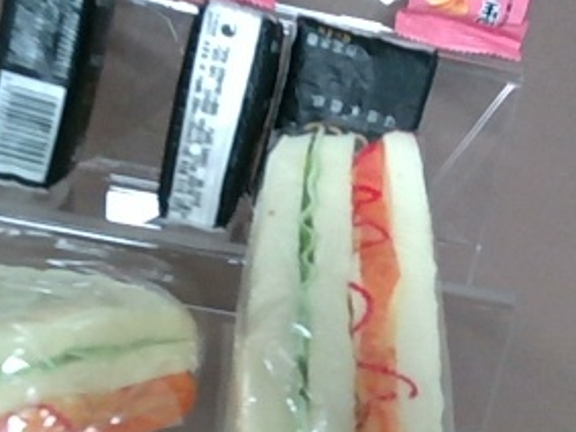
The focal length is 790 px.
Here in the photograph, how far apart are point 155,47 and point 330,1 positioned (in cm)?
8.9

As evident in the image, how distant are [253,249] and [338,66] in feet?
0.28

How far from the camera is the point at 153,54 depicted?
392mm

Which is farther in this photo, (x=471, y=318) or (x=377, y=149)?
(x=471, y=318)

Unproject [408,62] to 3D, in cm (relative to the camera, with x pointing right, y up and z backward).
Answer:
(4.3, 5.5, -28.1)

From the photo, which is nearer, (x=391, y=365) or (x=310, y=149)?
(x=391, y=365)

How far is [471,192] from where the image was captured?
413mm

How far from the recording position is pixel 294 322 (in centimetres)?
21.1

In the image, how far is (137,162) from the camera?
1.322ft

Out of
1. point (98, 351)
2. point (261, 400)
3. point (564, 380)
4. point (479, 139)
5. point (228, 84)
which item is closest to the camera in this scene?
point (261, 400)

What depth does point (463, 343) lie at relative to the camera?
16.91 inches

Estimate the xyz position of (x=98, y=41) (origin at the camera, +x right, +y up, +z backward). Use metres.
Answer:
(-0.064, 0.059, -0.275)

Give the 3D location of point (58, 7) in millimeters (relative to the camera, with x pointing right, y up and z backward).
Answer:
(-71, 65, -250)

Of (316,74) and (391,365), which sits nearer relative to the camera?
(391,365)

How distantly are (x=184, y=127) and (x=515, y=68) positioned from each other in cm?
21.2

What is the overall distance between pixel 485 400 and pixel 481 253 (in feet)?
0.28

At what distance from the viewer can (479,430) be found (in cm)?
43.9

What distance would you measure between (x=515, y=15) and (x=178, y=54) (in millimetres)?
163

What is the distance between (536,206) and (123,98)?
22.2 cm

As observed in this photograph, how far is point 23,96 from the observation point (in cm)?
25.6

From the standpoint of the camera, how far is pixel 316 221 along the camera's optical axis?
23.2 centimetres

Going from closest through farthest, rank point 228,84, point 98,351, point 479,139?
1. point 98,351
2. point 228,84
3. point 479,139

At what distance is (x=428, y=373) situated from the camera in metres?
0.20
